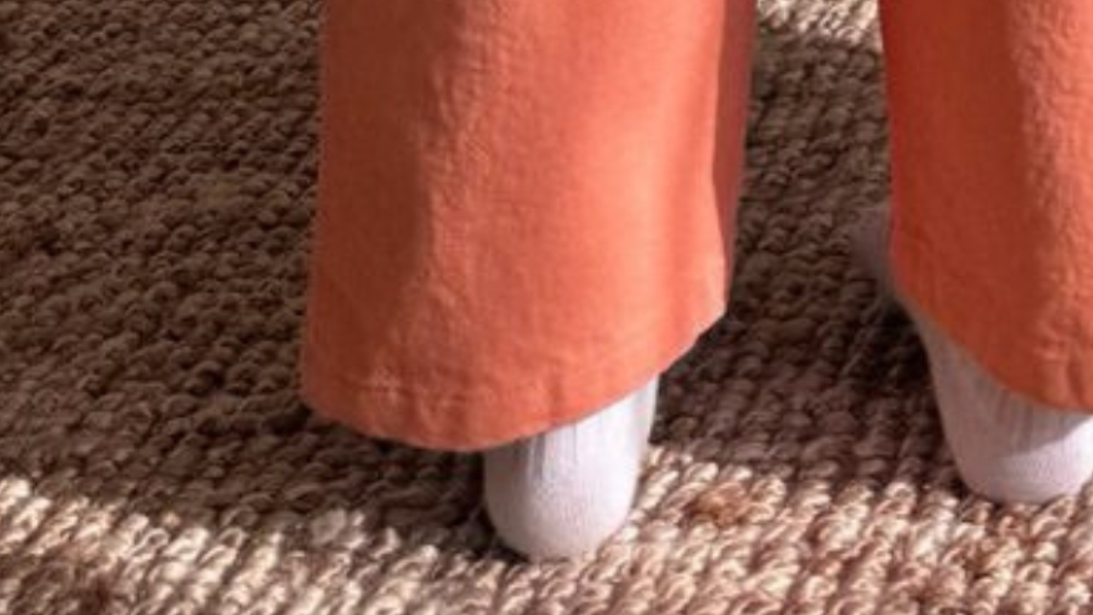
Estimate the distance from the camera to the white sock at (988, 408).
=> Around 1.58m.
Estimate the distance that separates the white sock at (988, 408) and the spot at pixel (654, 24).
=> Around 0.17m.
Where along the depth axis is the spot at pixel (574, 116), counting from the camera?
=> Around 1.51m.
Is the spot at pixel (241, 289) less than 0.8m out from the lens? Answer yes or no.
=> No.
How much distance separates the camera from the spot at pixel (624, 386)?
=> Around 1.54m.
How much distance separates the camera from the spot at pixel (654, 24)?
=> Around 1.51m.
